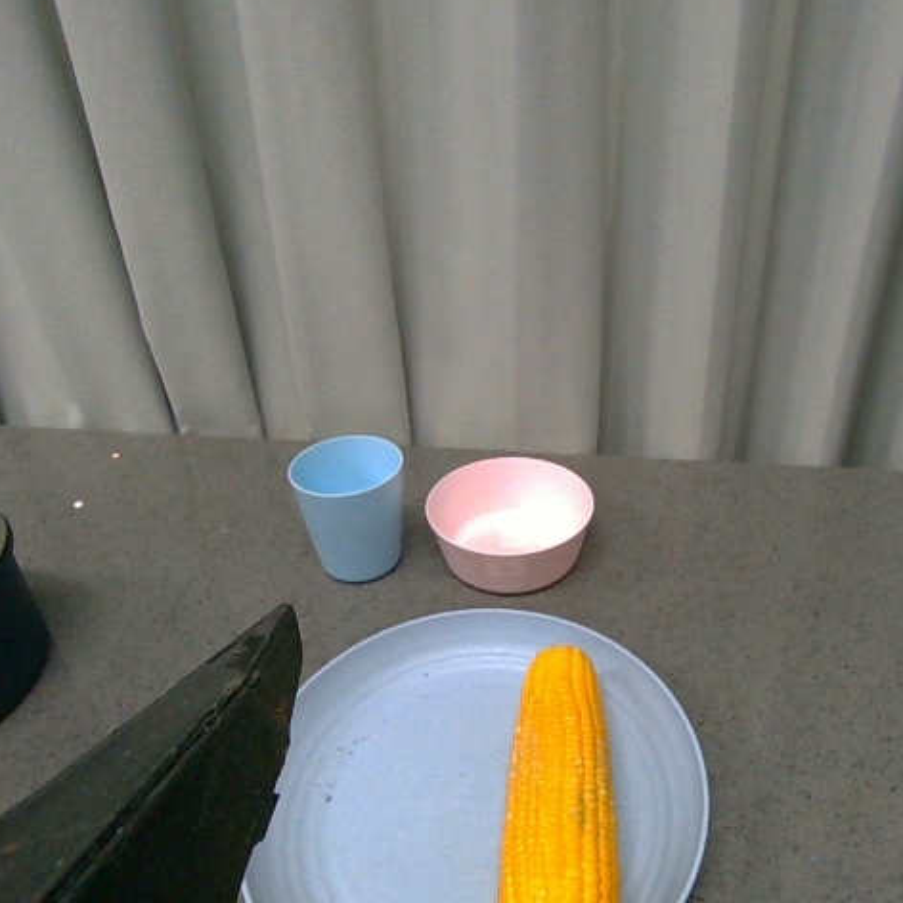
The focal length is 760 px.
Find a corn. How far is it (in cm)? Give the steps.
Location: (561, 787)
Opposite edges: (509, 773), (611, 773)
Apparent span = 611 - 509 = 102 px
Physical span ≈ 4.8 cm
Depth = focal length × physical span / apparent span = 760 × 4.8 / 102 = 35.8 cm
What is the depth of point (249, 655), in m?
0.09
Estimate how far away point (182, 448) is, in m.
0.70
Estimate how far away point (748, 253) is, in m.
0.62
